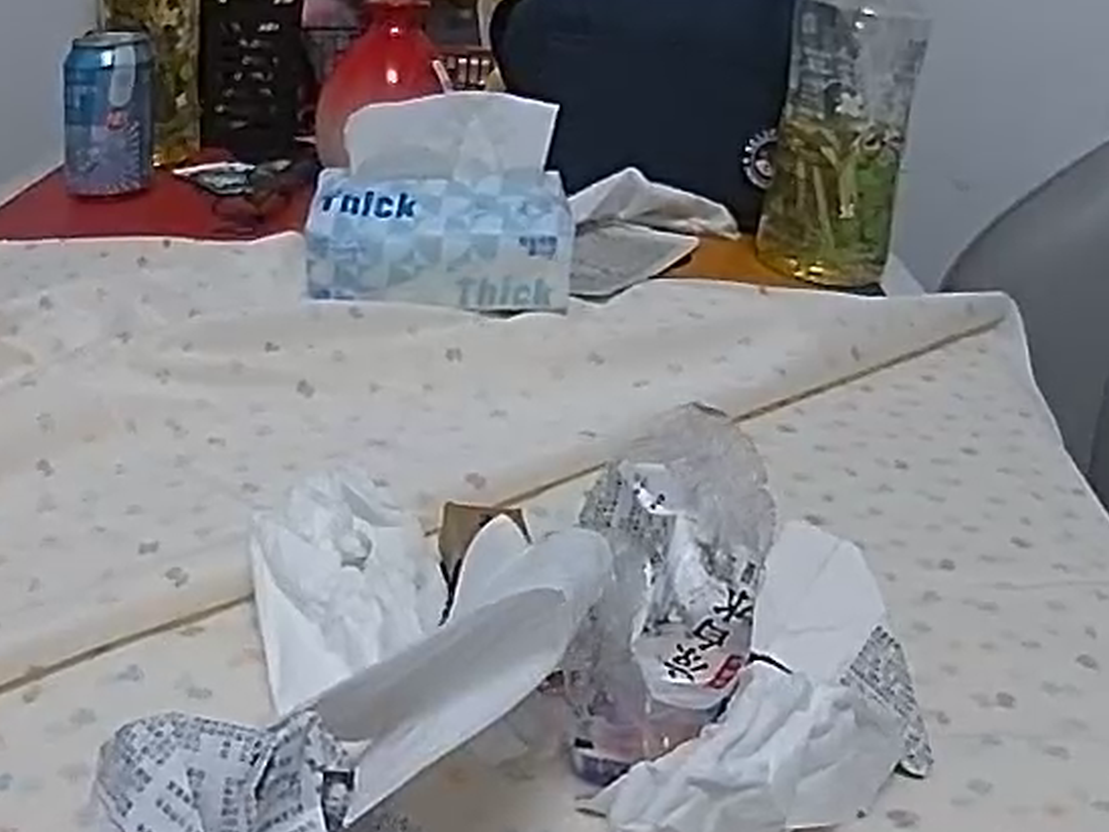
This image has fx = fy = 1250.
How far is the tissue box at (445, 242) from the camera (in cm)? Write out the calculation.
Physical size ≈ 13.5 cm
Edge pixels: (306, 242), (570, 242)
Size in the image = 570 − 306 = 264 px
Distance from the camera = focal length × physical size ÷ size in the image = 1250 × 13.5 ÷ 264 = 63.9 cm
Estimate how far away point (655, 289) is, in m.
0.701
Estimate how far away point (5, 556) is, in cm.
40.4
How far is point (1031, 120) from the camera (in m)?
1.143
